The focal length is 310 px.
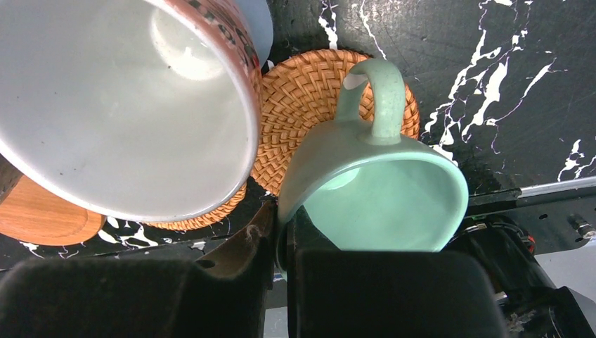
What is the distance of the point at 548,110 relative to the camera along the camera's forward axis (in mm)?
181

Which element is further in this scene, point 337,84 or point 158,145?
point 337,84

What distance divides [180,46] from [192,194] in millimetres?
91

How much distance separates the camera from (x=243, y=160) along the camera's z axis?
8.4 centimetres

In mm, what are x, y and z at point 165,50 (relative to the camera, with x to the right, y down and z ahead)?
(-65, -59, 147)

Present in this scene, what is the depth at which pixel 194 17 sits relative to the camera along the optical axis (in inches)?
2.45

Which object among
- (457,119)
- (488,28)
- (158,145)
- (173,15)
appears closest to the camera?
(173,15)

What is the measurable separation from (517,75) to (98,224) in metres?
0.285

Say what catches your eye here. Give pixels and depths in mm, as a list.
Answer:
- teal-green cup (379, 193): 169 mm

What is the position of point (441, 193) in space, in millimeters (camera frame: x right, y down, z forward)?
(63, 10, 133)

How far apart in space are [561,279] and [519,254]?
0.170 m

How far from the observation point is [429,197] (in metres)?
0.142

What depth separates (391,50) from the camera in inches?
6.12

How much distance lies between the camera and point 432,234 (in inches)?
5.72

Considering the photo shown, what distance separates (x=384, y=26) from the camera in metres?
0.148

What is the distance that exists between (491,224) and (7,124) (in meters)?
0.269

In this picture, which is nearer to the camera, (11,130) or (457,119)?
(11,130)

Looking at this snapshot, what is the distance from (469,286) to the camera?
0.104ft
